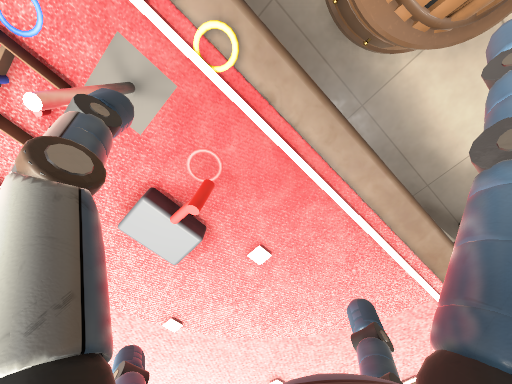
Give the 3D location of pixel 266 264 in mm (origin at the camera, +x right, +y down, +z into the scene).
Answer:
(22, 152, 530)

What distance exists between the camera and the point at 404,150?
1185 mm

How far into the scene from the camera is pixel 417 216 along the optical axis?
0.484 meters

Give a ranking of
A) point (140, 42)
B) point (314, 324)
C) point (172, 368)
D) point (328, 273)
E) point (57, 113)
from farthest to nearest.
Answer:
point (172, 368) > point (314, 324) > point (328, 273) > point (57, 113) > point (140, 42)

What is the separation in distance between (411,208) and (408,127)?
83.5cm

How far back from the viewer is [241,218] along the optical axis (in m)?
0.480

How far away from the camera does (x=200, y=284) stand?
0.557 m

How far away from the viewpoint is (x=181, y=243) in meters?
0.456

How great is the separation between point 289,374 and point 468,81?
1.301 metres

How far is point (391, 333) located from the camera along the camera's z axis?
0.624m

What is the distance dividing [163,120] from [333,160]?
0.289 metres

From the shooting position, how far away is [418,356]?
0.663 meters

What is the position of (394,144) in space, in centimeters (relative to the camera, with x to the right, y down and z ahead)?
(64.4, -22.1, 117.3)

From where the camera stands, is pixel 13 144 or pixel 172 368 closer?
pixel 13 144

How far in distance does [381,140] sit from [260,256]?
94.4 centimetres

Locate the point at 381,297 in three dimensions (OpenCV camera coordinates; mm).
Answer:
(283, 238, 569)

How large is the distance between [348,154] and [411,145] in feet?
3.106

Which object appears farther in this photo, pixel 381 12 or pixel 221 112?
pixel 381 12

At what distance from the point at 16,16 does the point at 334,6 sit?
91.8 centimetres

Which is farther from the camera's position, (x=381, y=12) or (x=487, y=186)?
(x=381, y=12)

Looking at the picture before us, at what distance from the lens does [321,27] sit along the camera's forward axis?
974mm

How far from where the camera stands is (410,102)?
1.091 metres

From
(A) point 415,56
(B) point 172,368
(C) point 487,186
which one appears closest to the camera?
(C) point 487,186
